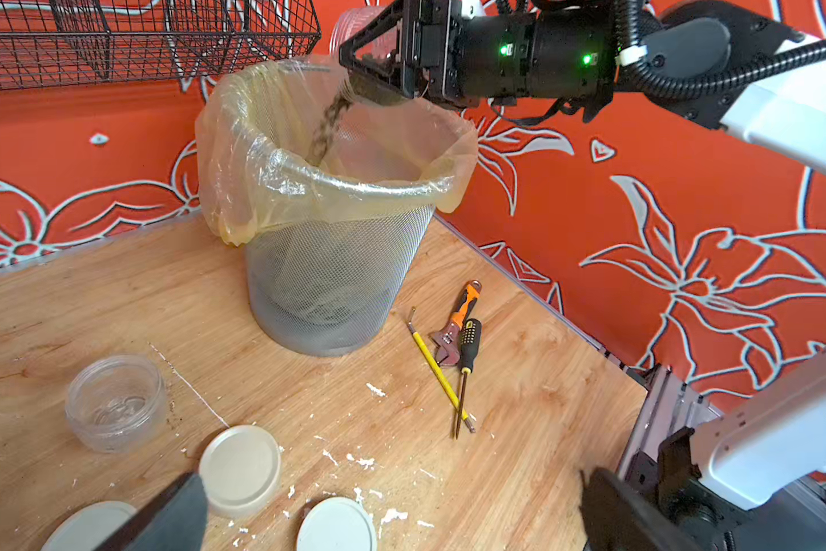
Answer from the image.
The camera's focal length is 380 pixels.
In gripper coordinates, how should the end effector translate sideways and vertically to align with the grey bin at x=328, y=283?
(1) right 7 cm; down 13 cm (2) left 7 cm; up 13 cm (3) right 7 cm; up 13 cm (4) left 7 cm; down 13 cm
4
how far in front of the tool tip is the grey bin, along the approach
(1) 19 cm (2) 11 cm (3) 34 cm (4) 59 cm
3
